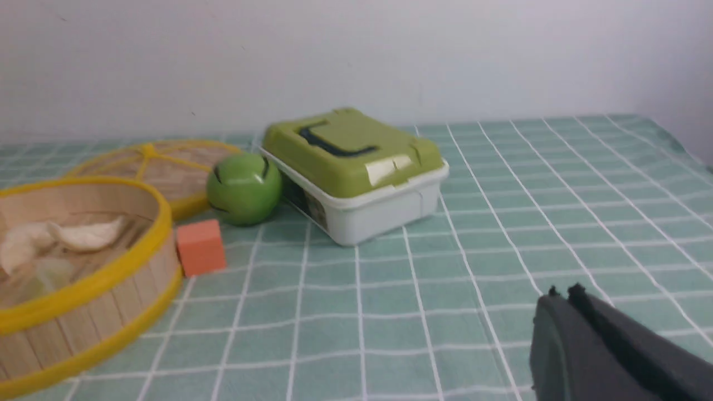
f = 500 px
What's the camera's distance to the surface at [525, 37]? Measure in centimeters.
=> 67.2 cm
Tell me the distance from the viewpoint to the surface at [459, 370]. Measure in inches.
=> 13.2 in
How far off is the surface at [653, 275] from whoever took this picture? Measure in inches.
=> 16.2 in
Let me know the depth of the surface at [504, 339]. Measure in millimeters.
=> 358 mm
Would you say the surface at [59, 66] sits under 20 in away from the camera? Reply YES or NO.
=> NO
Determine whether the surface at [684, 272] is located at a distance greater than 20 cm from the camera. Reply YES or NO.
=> YES
